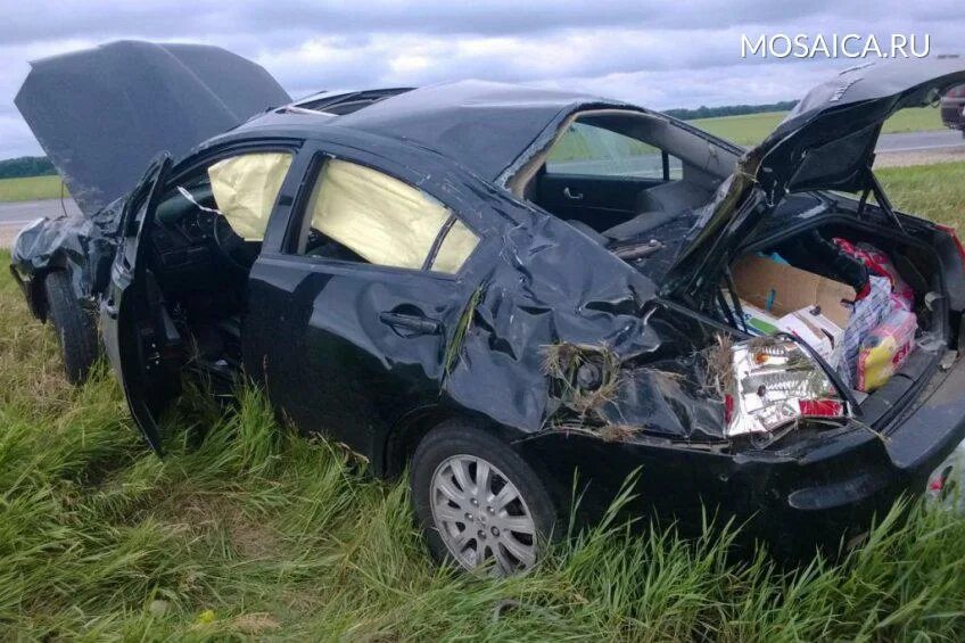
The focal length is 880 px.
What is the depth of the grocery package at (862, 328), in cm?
309.6
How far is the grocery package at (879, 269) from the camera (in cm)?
344.3
